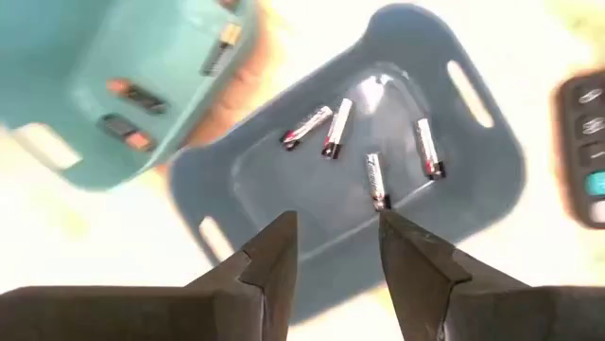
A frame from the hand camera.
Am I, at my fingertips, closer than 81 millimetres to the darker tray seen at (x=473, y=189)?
No

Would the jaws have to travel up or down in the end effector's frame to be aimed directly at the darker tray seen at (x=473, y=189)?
Down

